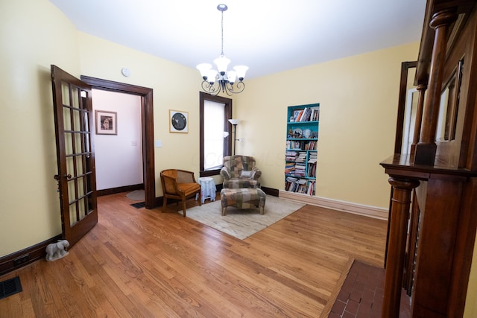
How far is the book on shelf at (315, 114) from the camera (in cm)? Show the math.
Endpoints: (315, 106), (314, 121)
True size ≈ 28.9 cm
Size in pixels = √((315 − 314)² + (121 − 106)²) = 15 px
Focal length ≈ 200 px
Distance = focal length × true size ÷ size in pixels = 200 × 28.9 ÷ 15 = 385.3 cm
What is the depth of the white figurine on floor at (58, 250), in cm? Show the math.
Endpoints: (46, 255), (69, 245)
True size ≈ 27.3 cm
Size in pixels = √((69 − 46)² + (255 − 245)²) = 25 px
Distance = focal length × true size ÷ size in pixels = 200 × 27.3 ÷ 25 = 218.4 cm
